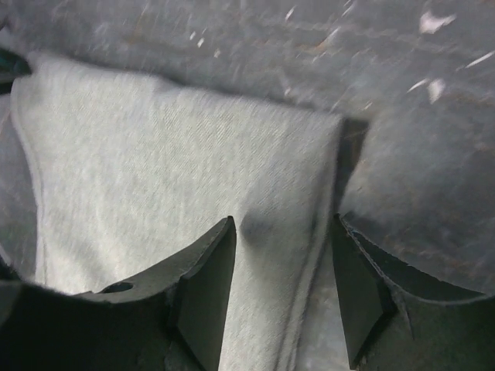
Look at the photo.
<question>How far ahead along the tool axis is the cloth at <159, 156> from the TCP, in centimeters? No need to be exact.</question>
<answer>5 cm</answer>
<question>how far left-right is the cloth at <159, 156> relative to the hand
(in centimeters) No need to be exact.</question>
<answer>7 cm to the left</answer>
